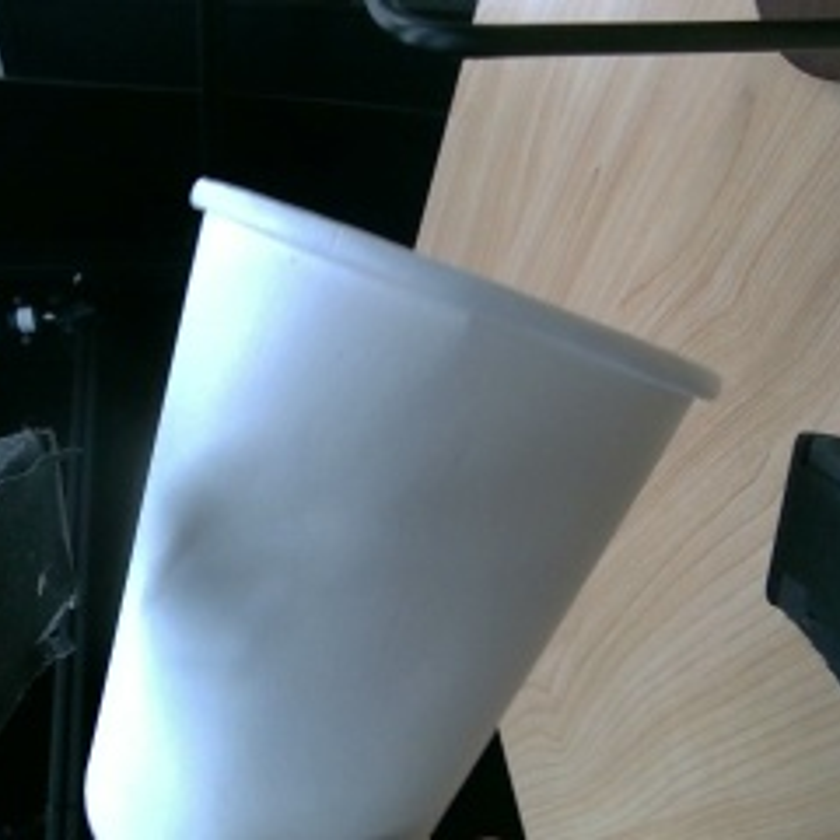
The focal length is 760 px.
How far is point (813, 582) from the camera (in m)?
0.08
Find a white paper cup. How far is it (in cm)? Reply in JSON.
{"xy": [414, 432], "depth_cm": 8.2}
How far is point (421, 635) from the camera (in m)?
0.09
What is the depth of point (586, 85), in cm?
33.7
